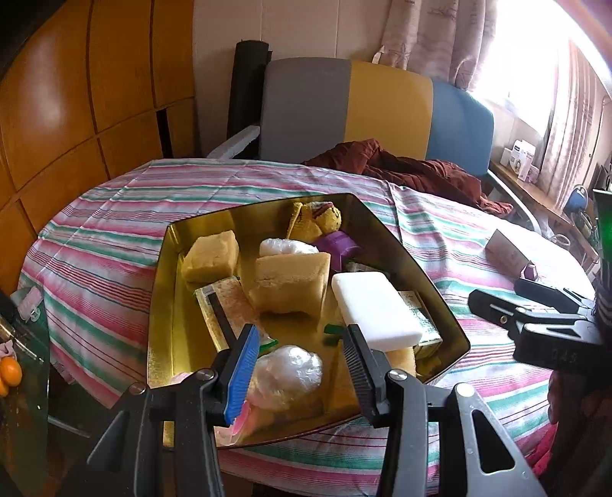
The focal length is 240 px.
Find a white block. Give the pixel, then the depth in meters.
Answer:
(377, 305), 0.193 meters

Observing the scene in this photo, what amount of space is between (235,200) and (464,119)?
1.075 m

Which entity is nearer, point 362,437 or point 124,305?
point 362,437

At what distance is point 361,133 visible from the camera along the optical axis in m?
0.866

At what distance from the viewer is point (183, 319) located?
241 millimetres

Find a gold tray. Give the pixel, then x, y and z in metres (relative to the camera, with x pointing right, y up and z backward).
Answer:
(164, 305), at (-0.148, -0.041, -0.224)

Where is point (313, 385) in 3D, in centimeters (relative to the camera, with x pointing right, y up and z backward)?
(0.9, -8.9, -16.1)

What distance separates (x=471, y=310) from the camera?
127mm

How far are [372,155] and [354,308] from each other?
58.8 centimetres

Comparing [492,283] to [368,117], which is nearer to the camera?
[492,283]

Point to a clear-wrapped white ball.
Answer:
(287, 371)

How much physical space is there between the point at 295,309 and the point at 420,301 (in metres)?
0.132

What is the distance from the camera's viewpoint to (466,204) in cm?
52.7

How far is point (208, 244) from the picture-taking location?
28.0cm

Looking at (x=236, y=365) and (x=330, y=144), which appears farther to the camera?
(x=330, y=144)

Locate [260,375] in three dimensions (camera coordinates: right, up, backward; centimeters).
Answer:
(-3.2, -8.4, -16.7)

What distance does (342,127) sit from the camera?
0.866m

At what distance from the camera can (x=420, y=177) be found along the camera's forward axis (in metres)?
0.566

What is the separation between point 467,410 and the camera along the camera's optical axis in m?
0.050

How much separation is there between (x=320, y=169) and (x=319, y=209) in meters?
0.273
